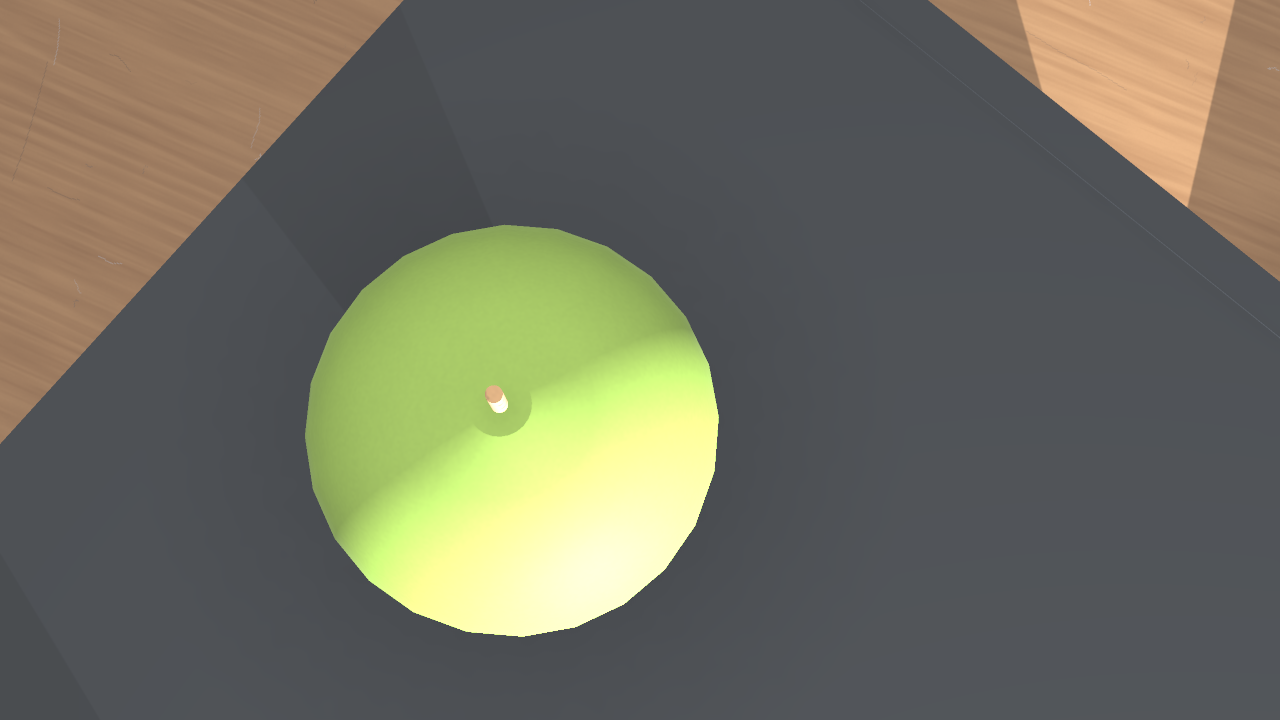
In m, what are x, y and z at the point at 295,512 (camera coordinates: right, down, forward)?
(-0.059, 0.026, 0.337)

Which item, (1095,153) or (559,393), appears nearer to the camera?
(559,393)

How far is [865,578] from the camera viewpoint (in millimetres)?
335

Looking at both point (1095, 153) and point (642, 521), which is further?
point (1095, 153)

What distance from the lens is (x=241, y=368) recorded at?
0.341 meters

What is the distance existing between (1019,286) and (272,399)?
132 millimetres

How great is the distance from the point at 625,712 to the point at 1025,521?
0.249ft

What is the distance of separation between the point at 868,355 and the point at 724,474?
0.033m

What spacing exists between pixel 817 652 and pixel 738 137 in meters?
0.091

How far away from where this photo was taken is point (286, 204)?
1.135ft

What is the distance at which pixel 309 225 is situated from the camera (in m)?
0.345

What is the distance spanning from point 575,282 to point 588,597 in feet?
0.154

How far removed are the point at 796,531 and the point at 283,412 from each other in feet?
0.299

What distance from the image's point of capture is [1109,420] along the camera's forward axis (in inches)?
13.35

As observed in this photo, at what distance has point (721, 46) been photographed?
350 millimetres

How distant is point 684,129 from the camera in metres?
0.348

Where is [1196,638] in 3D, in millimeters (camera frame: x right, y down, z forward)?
(95, 47, 333)

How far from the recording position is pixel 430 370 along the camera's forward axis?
28.2 centimetres

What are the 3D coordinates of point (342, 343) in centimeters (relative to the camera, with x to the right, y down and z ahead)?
(-4.5, -0.2, 29.4)

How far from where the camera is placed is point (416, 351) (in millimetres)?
284

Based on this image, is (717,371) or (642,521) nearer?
(642,521)
